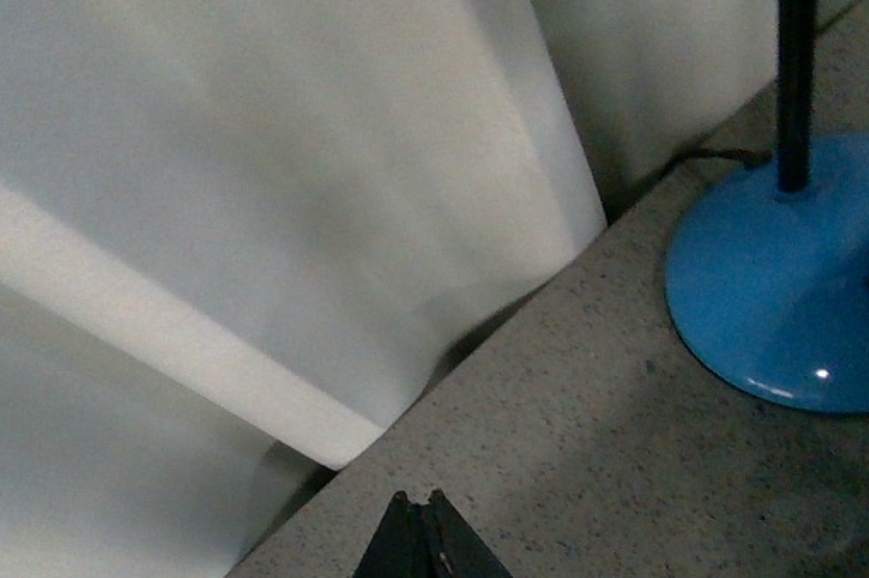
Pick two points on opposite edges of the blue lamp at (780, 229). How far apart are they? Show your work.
Real size ≈ 15.1 cm
Edges: (780, 19), (780, 402)
Size in pixels = 402 - 19 = 383 px
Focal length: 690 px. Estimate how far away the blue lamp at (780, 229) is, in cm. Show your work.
Distance = focal length * real size / size in pixels = 690 * 15.1 / 383 = 27.2 cm
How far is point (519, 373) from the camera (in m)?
0.367
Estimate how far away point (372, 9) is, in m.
0.241
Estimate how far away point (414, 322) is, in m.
0.396
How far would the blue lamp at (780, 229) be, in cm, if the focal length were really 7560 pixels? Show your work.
Distance = focal length * real size / size in pixels = 7560 * 15.1 / 383 = 298.1 cm
